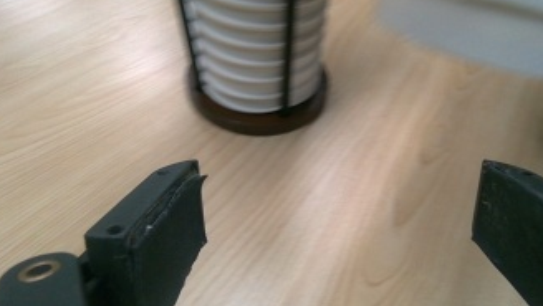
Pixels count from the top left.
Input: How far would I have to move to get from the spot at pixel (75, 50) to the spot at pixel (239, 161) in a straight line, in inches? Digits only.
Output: 7.0
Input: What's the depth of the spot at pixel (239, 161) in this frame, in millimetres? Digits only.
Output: 236
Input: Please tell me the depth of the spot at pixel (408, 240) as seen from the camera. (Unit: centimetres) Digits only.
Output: 20.1
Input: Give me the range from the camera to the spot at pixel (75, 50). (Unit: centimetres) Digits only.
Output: 30.5
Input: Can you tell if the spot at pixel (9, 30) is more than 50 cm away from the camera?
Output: No
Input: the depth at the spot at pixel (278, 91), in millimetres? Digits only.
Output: 236
